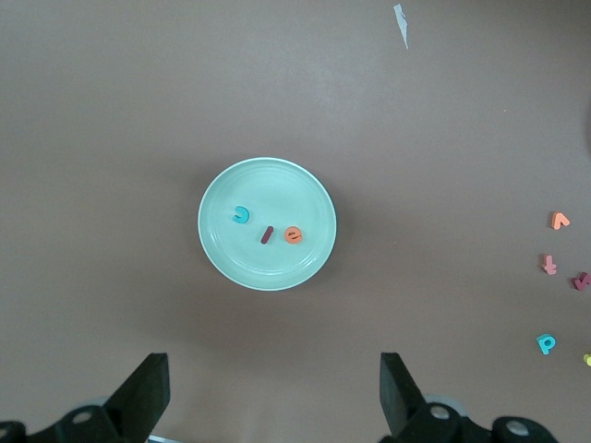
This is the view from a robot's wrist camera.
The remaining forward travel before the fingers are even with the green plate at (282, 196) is 35.9 centimetres.
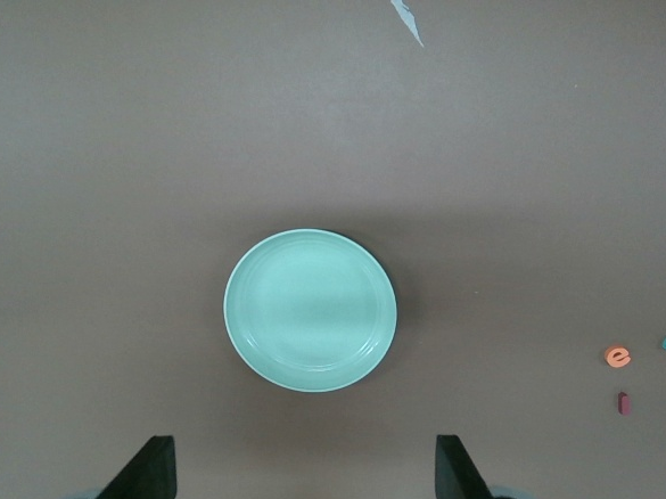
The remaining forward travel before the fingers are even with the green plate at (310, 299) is 35.4 centimetres.
